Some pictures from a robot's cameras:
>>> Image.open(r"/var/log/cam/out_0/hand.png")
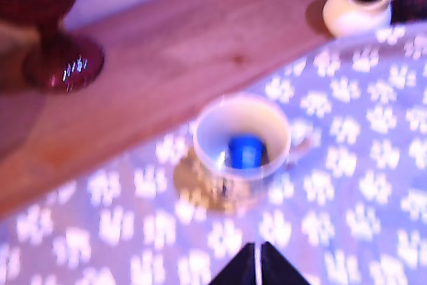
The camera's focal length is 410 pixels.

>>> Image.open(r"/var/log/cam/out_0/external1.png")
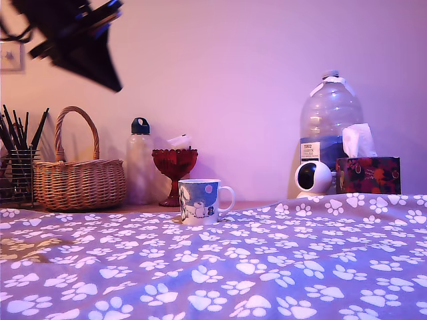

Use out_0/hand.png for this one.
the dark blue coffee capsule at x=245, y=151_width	3 centimetres.
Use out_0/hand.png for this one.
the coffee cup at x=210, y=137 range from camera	36 centimetres.
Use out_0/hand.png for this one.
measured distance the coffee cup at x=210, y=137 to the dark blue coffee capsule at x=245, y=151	3 centimetres.
